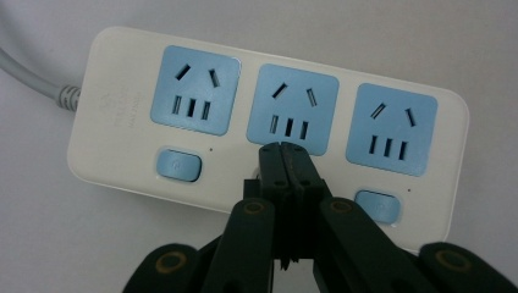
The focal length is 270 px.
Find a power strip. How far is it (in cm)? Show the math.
Location: (189, 100)
Edges: (81, 99), (458, 176)
Span in pixels = sqrt((458 - 81)^2 + (176 - 99)^2) = 385 px
Physical span ≈ 16.6 cm
Distance from the camera = focal length * physical span / span in pixels = 270 * 16.6 / 385 = 11.6 cm
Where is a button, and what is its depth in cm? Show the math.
Location: (178, 165)
Edges: (158, 161), (199, 169)
Span in pixels = sqrt((199 - 158)^2 + (169 - 161)^2) = 42 px
Physical span ≈ 1.8 cm
Distance from the camera = focal length * physical span / span in pixels = 270 * 1.8 / 42 = 11.6 cm
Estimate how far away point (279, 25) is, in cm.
14.4
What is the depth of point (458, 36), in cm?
14.0
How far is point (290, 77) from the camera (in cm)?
11.4
